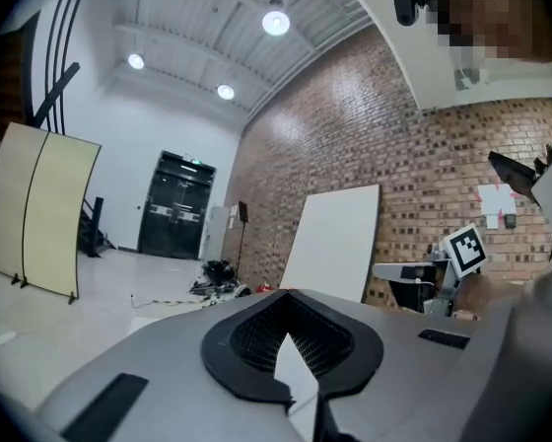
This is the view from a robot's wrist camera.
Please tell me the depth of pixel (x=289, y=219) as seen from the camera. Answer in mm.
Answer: 2138 millimeters.
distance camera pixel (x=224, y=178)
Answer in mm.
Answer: 5196 millimeters.
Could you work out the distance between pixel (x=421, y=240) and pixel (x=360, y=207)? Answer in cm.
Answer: 57.6 centimeters.
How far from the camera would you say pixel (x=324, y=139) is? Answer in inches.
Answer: 72.6 inches.
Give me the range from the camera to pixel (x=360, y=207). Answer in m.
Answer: 1.217 meters.
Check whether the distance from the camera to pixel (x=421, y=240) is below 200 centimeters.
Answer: Yep.
